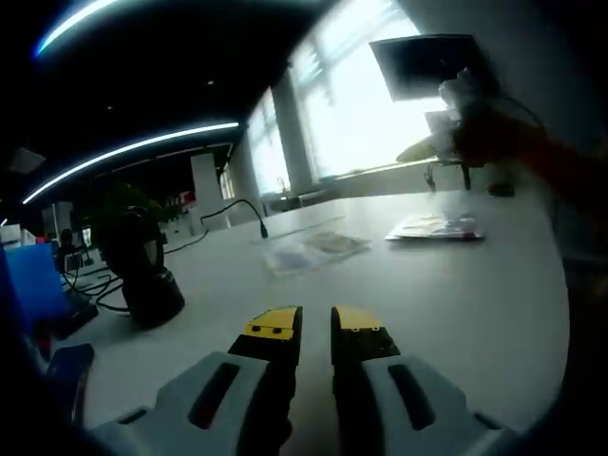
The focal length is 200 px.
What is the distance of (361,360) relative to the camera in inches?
2.53

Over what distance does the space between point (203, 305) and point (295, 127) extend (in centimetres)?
249.0

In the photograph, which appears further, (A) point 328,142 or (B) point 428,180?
(A) point 328,142

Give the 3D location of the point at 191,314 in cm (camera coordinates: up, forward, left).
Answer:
(-10.9, 20.6, 15.2)

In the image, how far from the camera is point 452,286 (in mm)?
152

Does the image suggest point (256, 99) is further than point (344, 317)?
Yes

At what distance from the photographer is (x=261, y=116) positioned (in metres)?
3.059

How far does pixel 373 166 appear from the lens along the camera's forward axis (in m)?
1.572

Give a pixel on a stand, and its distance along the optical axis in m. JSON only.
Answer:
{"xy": [143, 267], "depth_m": 0.167}

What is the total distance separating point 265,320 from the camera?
0.100 metres

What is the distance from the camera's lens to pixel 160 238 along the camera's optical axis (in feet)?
0.674

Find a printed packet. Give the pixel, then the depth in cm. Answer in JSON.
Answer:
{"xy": [435, 226], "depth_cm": 29.9}

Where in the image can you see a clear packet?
(309, 248)

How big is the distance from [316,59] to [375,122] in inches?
43.47

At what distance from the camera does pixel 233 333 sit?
0.549ft

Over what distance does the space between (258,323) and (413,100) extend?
952 mm

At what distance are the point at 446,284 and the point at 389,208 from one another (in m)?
0.484

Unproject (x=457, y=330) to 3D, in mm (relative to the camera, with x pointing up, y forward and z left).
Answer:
(-72, 101, -104)

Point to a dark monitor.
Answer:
(422,62)

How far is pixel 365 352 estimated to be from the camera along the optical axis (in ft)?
0.227

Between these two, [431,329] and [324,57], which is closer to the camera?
[431,329]
